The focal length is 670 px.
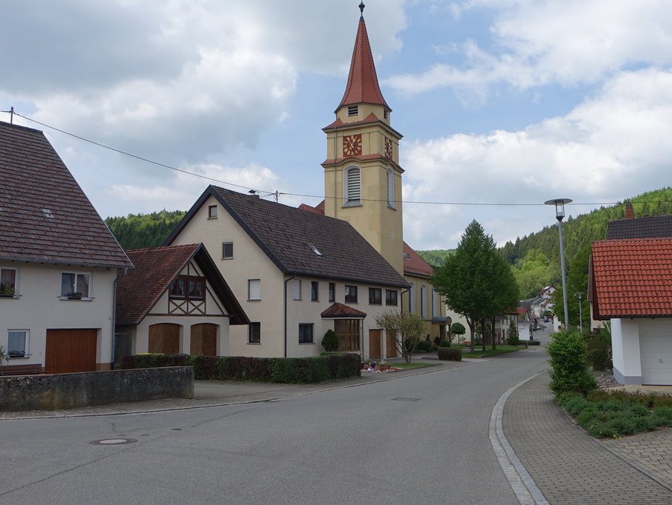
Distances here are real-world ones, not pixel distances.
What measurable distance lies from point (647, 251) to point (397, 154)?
3387 centimetres

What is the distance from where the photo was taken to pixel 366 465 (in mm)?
9880

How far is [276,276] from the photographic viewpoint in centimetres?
3452

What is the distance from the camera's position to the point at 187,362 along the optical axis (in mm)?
26621

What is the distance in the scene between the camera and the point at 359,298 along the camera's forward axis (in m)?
41.4

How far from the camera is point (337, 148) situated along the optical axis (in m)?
53.6

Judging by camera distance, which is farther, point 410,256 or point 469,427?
point 410,256

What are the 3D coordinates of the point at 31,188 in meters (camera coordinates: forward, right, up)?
(25.04, -11.25, 2.38)

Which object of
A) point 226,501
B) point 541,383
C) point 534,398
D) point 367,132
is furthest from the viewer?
point 367,132

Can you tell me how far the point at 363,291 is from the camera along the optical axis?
138 feet

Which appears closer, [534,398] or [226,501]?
[226,501]

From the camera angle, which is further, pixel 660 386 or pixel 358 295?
pixel 358 295

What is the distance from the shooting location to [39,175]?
85.4 feet

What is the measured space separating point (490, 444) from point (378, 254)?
3594 cm

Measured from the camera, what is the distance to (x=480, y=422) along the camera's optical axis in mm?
15128

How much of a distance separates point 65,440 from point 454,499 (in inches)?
295

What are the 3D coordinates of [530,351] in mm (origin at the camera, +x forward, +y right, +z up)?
(63464, 18647, -9470)

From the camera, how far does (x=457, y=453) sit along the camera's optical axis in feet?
36.7

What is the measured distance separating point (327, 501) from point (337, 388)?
16.7 m

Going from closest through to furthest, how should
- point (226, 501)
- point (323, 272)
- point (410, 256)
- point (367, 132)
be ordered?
point (226, 501) → point (323, 272) → point (367, 132) → point (410, 256)

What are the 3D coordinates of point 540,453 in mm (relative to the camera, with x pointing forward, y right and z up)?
(11073, 3403, -3329)

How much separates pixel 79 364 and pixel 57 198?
6.36 m

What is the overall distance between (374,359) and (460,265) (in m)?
15.8
